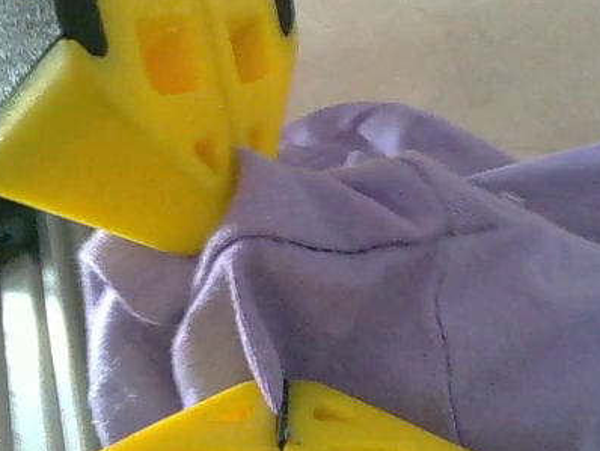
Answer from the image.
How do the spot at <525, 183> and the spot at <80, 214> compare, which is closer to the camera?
The spot at <80, 214>
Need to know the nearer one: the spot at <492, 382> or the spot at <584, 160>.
The spot at <492, 382>
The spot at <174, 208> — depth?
8.6 centimeters
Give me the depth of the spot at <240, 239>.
9.0 centimeters
